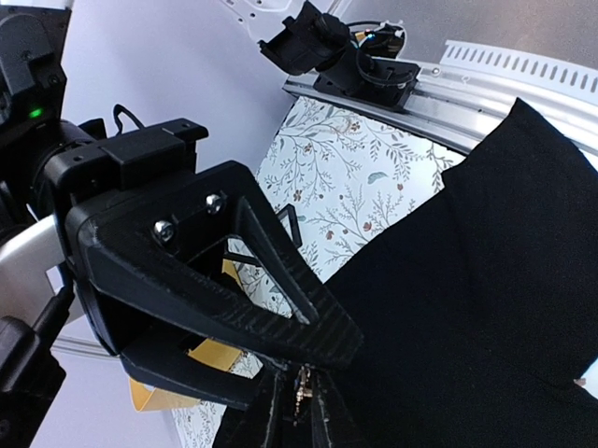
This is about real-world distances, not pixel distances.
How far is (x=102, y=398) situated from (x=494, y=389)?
729mm

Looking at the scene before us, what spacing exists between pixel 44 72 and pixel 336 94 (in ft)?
1.316

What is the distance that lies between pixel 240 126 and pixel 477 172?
0.440 metres

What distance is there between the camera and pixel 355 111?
425 mm

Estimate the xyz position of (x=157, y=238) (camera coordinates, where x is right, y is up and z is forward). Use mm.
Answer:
(-38, -5, 82)

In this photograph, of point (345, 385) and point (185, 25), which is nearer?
point (345, 385)

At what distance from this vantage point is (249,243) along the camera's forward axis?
0.357ft

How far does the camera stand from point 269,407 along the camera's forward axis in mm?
69

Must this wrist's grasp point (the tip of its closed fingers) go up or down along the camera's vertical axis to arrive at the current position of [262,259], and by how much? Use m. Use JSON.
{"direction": "up", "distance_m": 0.039}

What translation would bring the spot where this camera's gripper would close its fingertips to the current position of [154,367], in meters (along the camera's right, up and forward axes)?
(-0.055, -0.005, 0.012)

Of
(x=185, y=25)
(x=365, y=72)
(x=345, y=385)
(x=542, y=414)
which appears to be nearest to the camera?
(x=542, y=414)

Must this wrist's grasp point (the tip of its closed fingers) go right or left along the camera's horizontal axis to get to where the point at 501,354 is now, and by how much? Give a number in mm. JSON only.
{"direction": "right", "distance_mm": 160}

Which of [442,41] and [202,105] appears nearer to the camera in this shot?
[442,41]

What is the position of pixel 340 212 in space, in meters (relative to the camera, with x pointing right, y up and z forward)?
(0.054, 0.009, 0.387)

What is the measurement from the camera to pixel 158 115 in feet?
1.626

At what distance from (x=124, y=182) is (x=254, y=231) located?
0.045 meters

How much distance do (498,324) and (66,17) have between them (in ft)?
1.219

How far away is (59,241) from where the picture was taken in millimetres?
92

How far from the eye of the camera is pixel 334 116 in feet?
1.480

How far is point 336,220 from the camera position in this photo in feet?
1.274

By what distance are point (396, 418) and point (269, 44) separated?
41.5 centimetres

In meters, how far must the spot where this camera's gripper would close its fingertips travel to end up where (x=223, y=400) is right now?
0.033

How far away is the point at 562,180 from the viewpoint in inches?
7.62

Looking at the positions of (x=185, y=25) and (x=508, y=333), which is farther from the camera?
(x=185, y=25)

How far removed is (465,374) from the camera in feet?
0.706

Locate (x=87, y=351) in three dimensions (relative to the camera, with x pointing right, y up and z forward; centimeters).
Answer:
(-51.1, -32.2, 61.9)

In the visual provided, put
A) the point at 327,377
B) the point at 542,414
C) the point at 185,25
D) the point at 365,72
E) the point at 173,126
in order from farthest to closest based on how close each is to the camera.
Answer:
1. the point at 185,25
2. the point at 365,72
3. the point at 542,414
4. the point at 173,126
5. the point at 327,377
